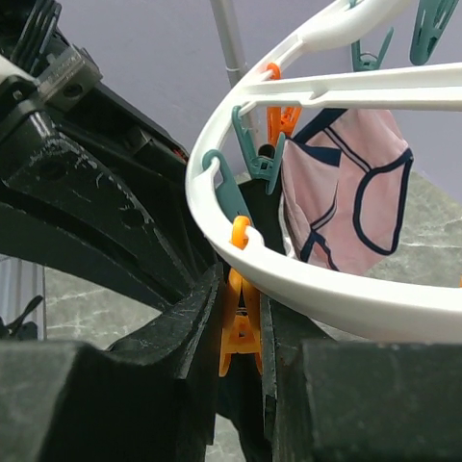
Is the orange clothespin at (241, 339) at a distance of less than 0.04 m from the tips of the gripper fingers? yes
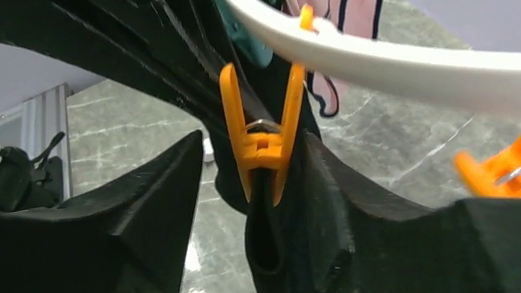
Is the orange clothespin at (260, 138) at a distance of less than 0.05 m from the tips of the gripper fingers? yes
